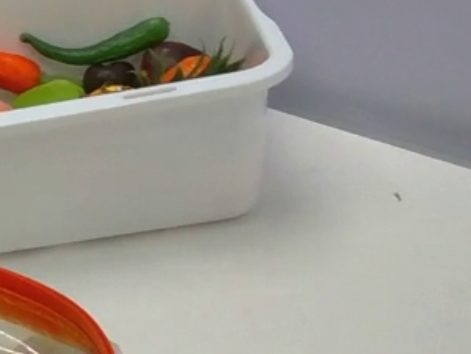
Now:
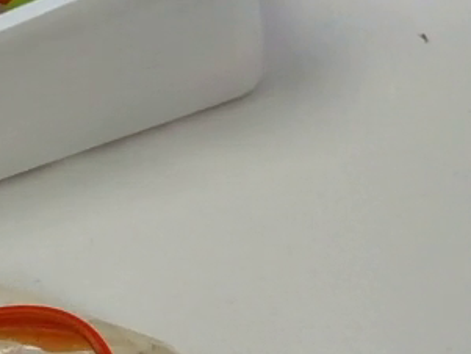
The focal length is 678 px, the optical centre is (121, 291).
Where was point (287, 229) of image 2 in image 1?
[271, 343]
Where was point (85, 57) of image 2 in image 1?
[107, 157]
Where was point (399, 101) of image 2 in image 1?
[375, 246]
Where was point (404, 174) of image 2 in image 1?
[378, 311]
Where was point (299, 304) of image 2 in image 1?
out of view
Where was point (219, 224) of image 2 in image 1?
[208, 329]
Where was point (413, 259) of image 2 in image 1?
out of view
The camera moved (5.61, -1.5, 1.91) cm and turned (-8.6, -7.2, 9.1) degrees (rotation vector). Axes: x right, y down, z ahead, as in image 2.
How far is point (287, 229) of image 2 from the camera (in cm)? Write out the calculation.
Match in image 1: (271, 343)
Lens distortion: small
With the camera's turn undone = (271, 343) rotated by (8.6, 7.2, -9.1) degrees = (362, 209)
Shift in x = 362 - 287 = 75 px
Pixels from centre = 362 - 121 = 241 px
Depth = (focal length * move right - pixels from centre * move ahead) / shift = (678 * 5.61 - 241 * 1.91) / 75 = (3803.58 - 460.31) / 75 = 3343.27 / 75 = 44.6 cm
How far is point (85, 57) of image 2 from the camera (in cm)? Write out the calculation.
Match in image 1: (107, 157)
Lens distortion: small
With the camera's turn undone = (107, 157) rotated by (8.6, 7.2, -9.1) degrees = (163, 44)
Shift in x = 163 - 85 = 78 px
Pixels from centre = 163 - 121 = 42 px
Depth = (focal length * move right - pixels from centre * move ahead) / shift = (678 * 5.61 - 42 * 1.91) / 78 = (3803.58 - 80.22) / 78 = 3723.36 / 78 = 47.7 cm
